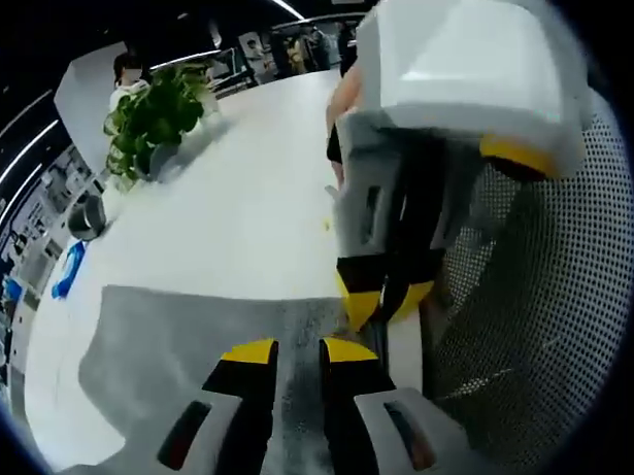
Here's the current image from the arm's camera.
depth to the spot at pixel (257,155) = 37.8 centimetres.
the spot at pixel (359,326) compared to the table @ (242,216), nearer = The spot at pixel (359,326).
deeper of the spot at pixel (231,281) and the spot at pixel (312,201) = The spot at pixel (312,201).
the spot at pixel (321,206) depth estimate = 24.6 centimetres.
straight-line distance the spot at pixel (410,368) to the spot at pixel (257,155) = 39.6 centimetres.
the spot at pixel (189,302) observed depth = 18.7 centimetres.
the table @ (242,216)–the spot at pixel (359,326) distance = 19.5 centimetres.
